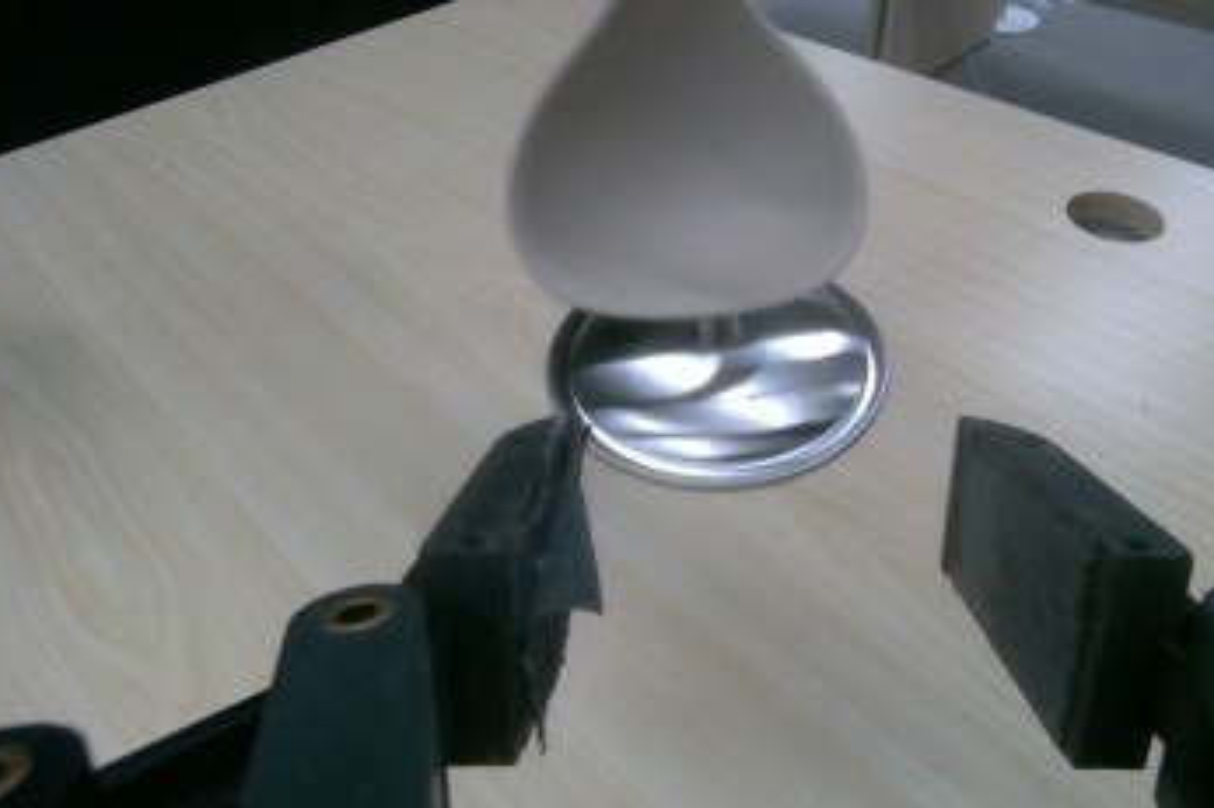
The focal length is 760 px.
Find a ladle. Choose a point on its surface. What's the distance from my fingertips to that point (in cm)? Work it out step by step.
Where the fingertips would meet: pixel (754, 463), depth ≈ 11.2 cm
Ladle: pixel (687, 201), depth ≈ 18.8 cm
Ahead = object depth - fingertip depth = 18.8 - 11.2 = 7.6 cm
Right of the fingertips ≈ -1.1 cm
Down from the fingertips ≈ -6.0 cm
Straight-line distance = √(ahead² + right² + down²) = √(7.6² + (-1.1)² + (-6.0)²) = 9.7 cm
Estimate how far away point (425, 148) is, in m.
0.475
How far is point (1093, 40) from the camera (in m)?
2.389
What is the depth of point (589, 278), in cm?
18.1
